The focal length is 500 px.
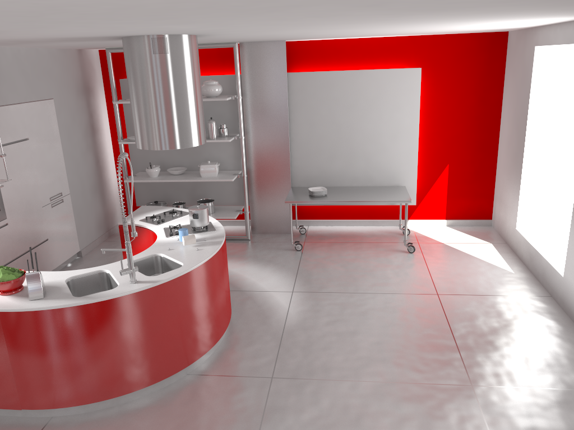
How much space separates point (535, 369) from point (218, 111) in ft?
15.8

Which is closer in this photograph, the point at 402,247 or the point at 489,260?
the point at 489,260

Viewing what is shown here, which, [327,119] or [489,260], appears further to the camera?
[327,119]

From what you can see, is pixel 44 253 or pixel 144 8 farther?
pixel 44 253

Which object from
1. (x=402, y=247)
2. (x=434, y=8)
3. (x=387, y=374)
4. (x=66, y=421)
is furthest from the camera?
(x=402, y=247)

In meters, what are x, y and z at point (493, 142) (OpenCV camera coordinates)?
(2.79, -0.98, 6.71)

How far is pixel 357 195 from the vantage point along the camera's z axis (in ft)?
20.7

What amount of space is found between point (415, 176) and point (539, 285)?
214 centimetres

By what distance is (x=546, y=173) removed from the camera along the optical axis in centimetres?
579

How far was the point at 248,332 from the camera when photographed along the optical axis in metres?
4.53

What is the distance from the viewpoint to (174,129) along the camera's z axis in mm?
4312

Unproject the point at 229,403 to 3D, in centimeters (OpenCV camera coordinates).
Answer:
(-42, 137, 360)

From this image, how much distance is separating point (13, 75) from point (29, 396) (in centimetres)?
341

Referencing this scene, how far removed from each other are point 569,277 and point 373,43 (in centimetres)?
373

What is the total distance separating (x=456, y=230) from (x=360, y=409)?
13.3 ft

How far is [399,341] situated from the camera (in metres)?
4.30

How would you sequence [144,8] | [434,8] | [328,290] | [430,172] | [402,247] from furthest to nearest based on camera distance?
[430,172] > [402,247] > [328,290] > [434,8] > [144,8]

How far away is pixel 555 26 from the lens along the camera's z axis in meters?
4.86

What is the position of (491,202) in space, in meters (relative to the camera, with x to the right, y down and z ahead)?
(2.87, -0.18, 6.96)

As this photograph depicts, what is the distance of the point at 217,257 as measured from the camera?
13.6 feet

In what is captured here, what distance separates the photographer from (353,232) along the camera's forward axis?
701 cm

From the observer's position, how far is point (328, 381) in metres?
3.81

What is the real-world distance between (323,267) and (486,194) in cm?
273
